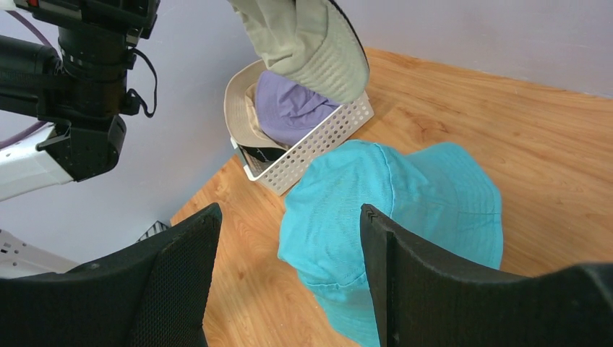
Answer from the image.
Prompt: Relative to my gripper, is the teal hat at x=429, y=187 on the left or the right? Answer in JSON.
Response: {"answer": "right"}

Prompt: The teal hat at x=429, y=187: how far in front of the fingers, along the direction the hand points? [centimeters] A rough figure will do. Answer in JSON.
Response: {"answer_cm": 8}

